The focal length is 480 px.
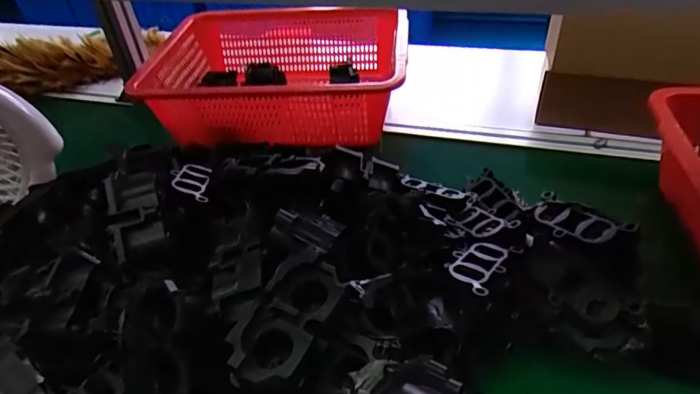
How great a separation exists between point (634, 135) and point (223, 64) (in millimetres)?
690

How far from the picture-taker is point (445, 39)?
0.78 m

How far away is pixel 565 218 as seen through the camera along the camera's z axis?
1.485ft

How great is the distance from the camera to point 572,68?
0.66m

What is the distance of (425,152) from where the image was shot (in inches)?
30.57

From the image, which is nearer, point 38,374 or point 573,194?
point 38,374

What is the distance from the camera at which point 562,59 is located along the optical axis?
0.66 metres

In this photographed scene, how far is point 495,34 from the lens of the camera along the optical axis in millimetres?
769

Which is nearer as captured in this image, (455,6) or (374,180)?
(374,180)

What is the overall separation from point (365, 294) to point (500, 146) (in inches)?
18.10

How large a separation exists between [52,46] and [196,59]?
34.3cm

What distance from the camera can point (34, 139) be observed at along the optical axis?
576 mm

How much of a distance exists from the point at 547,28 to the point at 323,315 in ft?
2.00

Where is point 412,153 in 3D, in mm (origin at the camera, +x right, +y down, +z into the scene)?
(100, -69, 781)

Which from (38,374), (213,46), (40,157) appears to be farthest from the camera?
(213,46)

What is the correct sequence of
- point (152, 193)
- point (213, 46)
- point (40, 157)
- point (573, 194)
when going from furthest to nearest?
point (213, 46) > point (573, 194) > point (40, 157) > point (152, 193)

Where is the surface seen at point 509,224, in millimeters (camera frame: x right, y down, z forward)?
(150, 26, 455)

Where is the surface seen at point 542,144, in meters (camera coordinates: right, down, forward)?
(0.280, -0.075, 0.708)

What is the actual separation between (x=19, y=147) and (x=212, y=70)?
384 mm

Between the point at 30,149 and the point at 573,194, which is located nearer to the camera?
the point at 30,149

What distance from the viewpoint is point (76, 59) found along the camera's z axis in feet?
2.94

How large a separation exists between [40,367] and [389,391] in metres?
0.25

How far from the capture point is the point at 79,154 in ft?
2.07
